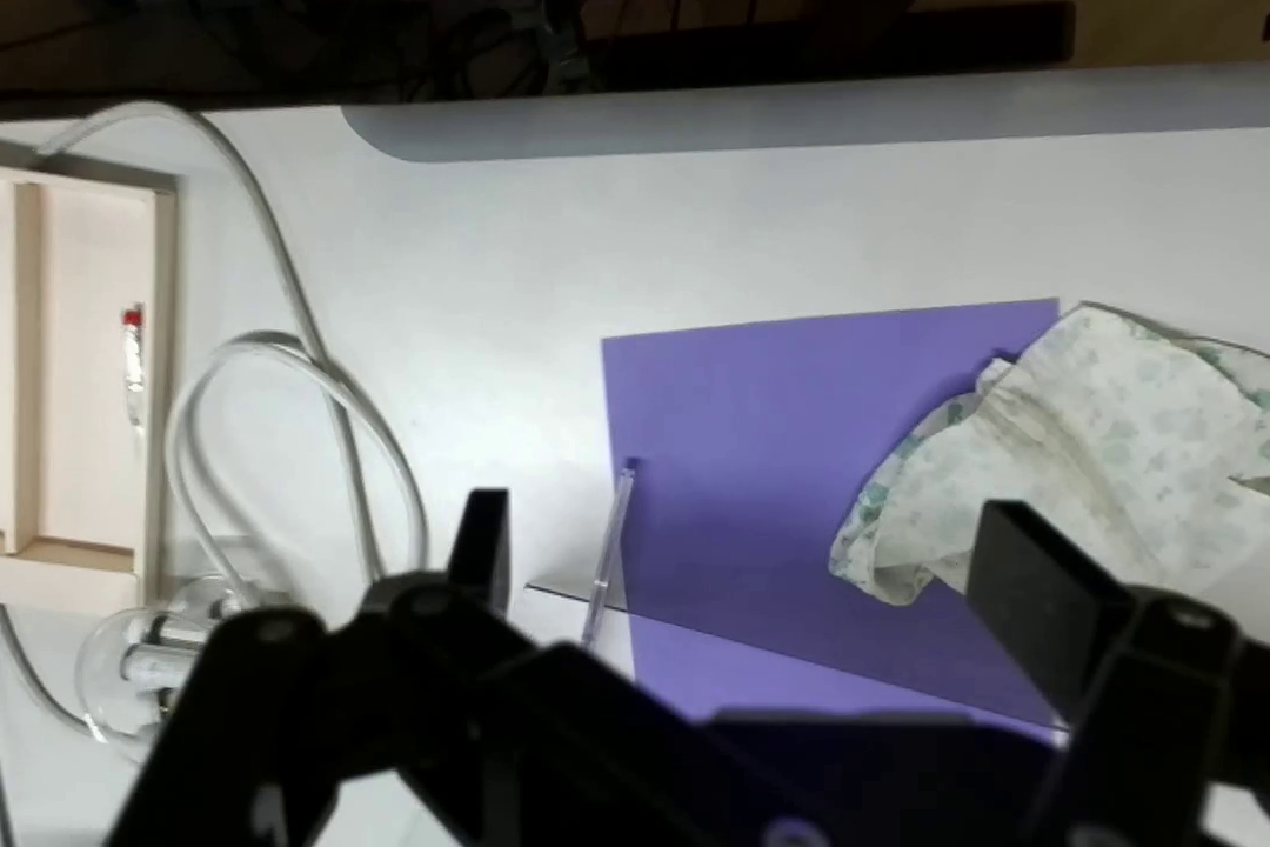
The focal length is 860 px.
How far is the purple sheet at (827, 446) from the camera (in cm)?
54.5
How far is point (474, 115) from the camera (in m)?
0.508
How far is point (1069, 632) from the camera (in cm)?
13.0
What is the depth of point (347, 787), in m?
0.622
